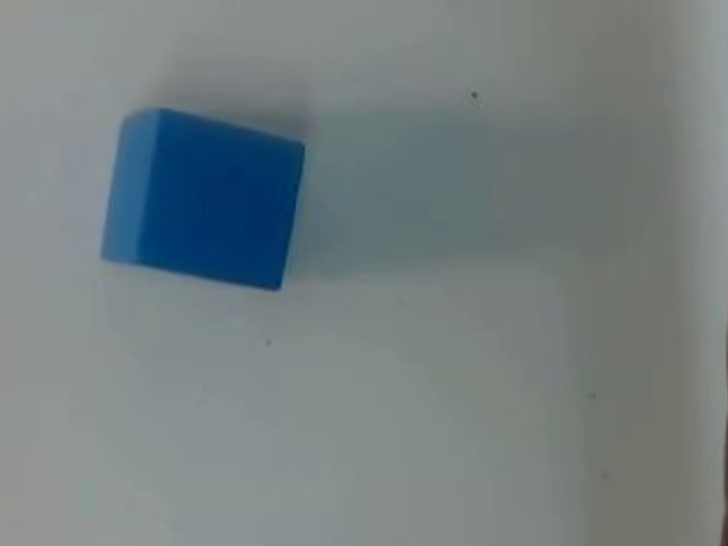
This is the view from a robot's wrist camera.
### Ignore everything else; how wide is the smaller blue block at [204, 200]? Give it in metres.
Approx. 0.037 metres

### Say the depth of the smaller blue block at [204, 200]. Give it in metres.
Approx. 0.262 metres

